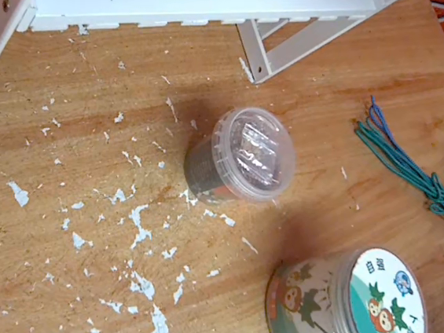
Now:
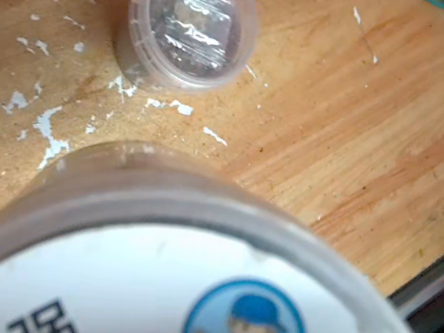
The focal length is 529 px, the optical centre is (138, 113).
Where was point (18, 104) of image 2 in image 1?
[119, 198]
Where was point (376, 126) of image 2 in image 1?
hidden
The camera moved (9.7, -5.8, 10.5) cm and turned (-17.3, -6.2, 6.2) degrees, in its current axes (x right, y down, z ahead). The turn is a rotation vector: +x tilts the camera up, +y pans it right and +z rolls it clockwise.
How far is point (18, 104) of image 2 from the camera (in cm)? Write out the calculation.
Same point in image 1: (119, 198)
Lens distortion: small, but non-square pixels can throw off triangulation
Depth ~ 29.8 cm
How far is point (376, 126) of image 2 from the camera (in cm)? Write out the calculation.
Same point in image 1: hidden, so can't triangulate
Depth ~ 38.7 cm
